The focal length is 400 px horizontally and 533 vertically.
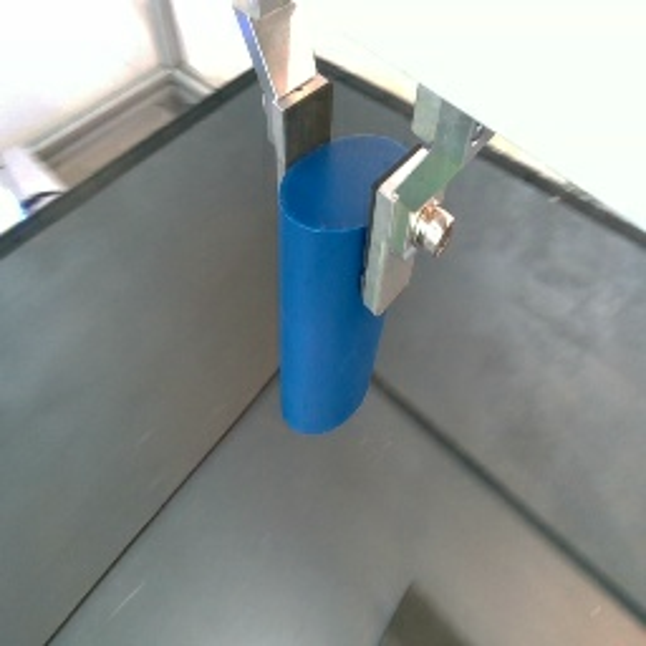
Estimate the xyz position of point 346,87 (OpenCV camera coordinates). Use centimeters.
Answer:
(3.8, -21.4, 47.0)

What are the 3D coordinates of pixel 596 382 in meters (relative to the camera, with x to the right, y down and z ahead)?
(0.247, 0.037, 0.343)

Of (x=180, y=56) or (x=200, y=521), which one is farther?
(x=180, y=56)

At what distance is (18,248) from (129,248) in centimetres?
8.2

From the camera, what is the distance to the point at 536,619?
334mm

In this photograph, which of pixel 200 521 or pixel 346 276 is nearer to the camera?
pixel 346 276

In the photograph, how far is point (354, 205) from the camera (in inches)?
5.20

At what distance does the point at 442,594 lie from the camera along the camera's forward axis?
344 millimetres

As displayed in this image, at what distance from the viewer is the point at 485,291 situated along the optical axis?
0.39m

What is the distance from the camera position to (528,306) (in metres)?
0.37

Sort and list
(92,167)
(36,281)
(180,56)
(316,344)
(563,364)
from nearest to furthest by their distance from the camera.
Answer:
(316,344) → (36,281) → (563,364) → (92,167) → (180,56)

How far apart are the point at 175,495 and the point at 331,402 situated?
0.27 metres

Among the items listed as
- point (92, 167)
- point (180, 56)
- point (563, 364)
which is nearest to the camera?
point (563, 364)

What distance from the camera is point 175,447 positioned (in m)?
0.38

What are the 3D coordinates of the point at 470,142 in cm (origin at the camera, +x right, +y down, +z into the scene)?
(3.9, -3.5, 10.0)

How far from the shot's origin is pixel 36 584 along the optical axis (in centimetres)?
32.0

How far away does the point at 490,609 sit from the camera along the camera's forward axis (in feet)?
1.11

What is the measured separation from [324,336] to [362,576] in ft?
0.85

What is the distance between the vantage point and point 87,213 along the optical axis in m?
0.34

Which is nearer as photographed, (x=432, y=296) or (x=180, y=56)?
(x=432, y=296)

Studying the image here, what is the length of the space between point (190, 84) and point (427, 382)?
0.68 meters

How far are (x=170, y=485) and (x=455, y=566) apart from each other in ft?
0.89

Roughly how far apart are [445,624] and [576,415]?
180 millimetres
